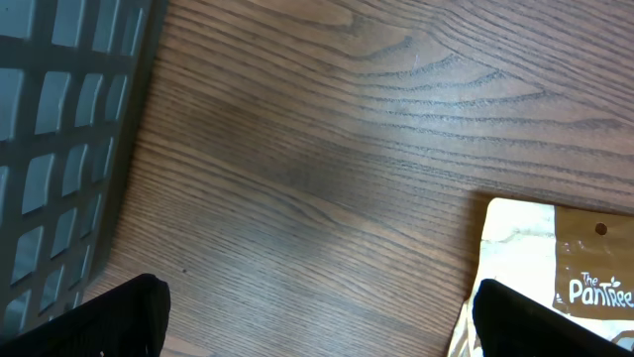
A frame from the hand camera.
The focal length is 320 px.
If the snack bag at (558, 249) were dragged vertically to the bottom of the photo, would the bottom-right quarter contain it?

yes

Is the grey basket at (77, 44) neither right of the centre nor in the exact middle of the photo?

yes

